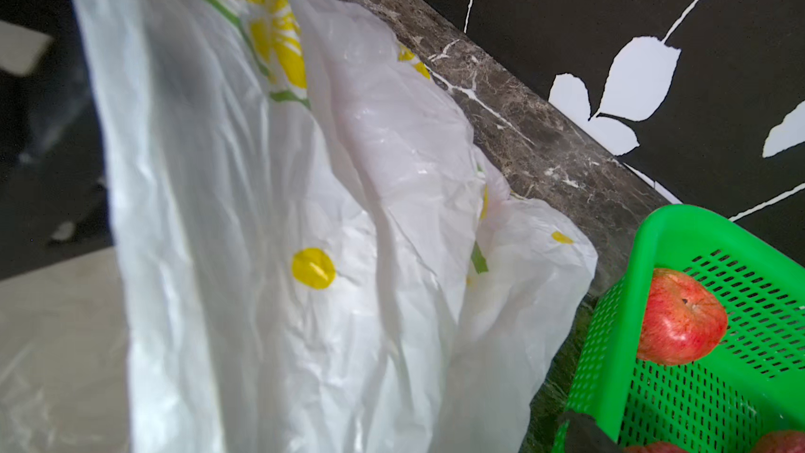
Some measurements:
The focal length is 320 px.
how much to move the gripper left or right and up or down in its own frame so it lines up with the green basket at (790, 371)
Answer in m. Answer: Right: 0.322 meters, then down: 0.127 meters
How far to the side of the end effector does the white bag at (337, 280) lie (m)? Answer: Left: 0.032 meters
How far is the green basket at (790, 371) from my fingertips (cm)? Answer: 37.6 centimeters
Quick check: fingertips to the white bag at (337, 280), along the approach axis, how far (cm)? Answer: 2.6 centimeters
